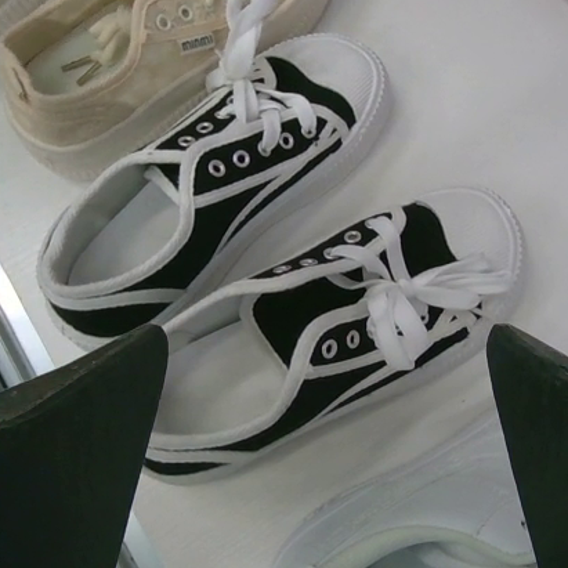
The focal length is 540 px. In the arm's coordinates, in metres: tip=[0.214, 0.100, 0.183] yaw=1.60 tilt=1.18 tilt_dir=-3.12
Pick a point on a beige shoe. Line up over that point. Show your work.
Beige shoe: at (109, 62)
Where the gripper would land: (323, 379)
Offset right in the picture ~ -0.123 m
Offset up in the picture ~ 0.177 m
Picture right, in the arm's axes = (cos(yaw), sin(yaw)) = (cos(1.60), sin(1.60)) = (-0.029, 1.000)
Picture up, in the arm's axes = (-sin(yaw), cos(yaw)) = (-1.000, -0.029)
Move = offset right * picture right + offset up * picture up = -0.123 * (-0.029, 1.000) + 0.177 * (-1.000, -0.029) = (-0.173, -0.128) m
Goal = tip + move = (0.214, 0.100) + (-0.173, -0.128) = (0.041, -0.028) m
Distance to move = sqrt((-0.173)**2 + (-0.128)**2) = 0.215 m
Lined up before moving (within 0.02 m)? 0.215 >= 0.02, so no
